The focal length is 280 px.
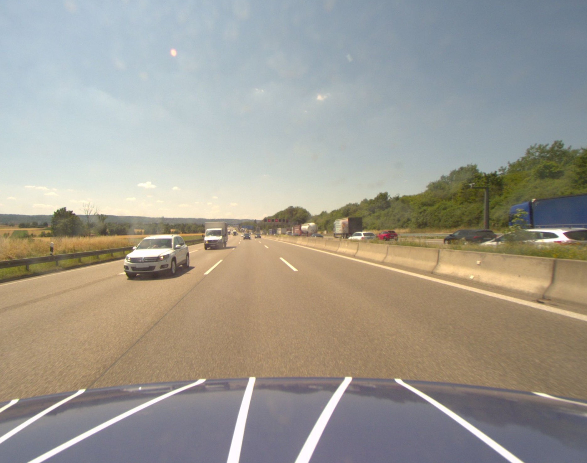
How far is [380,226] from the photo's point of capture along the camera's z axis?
259 feet

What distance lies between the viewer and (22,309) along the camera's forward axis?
609 centimetres

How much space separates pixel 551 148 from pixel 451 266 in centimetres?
6769

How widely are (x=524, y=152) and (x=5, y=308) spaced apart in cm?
8092

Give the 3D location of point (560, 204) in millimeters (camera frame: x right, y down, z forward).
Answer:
(22236, -2218, 27976)

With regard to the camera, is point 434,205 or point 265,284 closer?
point 265,284

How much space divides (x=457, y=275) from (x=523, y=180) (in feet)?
188

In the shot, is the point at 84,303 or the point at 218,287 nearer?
the point at 84,303

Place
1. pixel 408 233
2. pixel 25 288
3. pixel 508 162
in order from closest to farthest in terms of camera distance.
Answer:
pixel 25 288
pixel 408 233
pixel 508 162

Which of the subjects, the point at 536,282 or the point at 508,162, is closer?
the point at 536,282

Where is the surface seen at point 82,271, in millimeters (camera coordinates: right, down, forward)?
(-11138, 2096, 13338)

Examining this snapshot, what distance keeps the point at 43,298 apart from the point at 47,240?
14.1 m

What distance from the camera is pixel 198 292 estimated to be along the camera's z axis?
7.86 m

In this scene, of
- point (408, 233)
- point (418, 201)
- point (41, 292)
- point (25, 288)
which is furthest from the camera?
point (418, 201)

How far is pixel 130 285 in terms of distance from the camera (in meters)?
9.16

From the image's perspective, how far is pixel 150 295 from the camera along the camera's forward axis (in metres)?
7.57

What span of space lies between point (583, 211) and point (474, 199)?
3254 cm

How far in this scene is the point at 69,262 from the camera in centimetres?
1492

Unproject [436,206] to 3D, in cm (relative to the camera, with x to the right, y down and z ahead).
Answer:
(2787, -501, 6235)

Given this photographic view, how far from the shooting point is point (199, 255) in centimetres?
2209

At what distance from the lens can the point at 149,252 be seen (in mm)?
10391

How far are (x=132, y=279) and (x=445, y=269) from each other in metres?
10.9

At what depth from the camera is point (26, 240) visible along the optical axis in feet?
56.5
